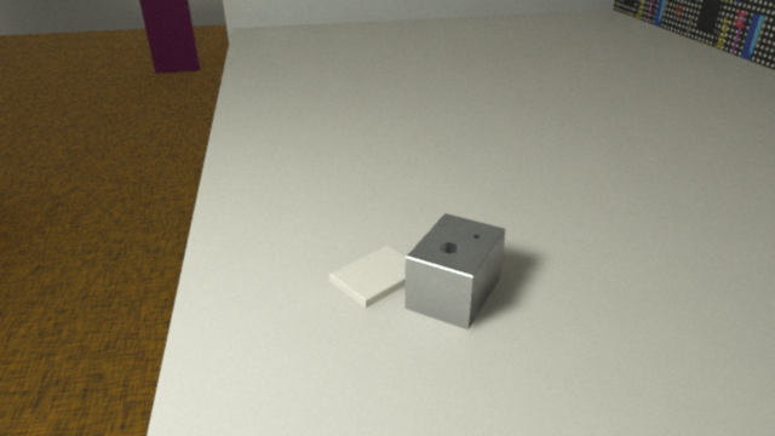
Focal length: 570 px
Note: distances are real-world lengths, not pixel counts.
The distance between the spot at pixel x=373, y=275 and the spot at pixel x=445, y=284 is 7 cm.
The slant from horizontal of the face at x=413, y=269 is 90°.
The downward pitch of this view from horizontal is 31°.
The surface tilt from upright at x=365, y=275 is 90°.
